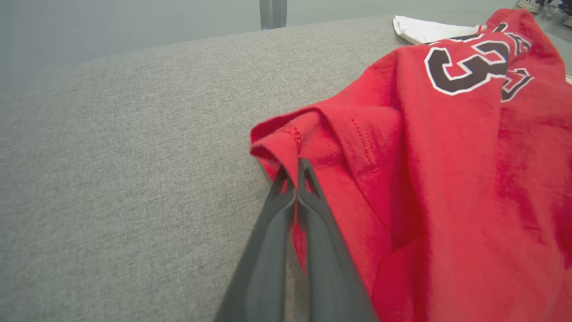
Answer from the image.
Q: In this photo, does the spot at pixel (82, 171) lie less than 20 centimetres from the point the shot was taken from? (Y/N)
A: Y
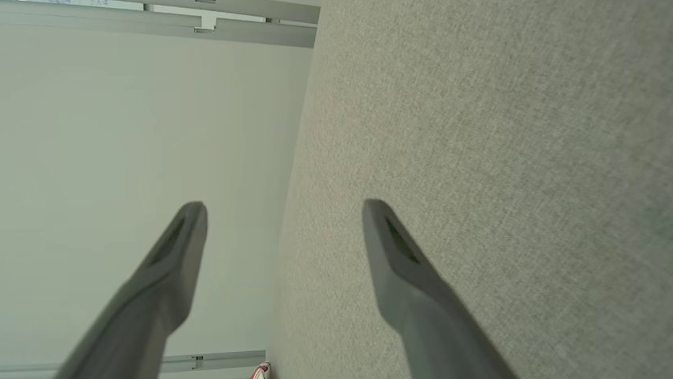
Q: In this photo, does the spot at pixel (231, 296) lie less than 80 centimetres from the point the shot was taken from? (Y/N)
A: N
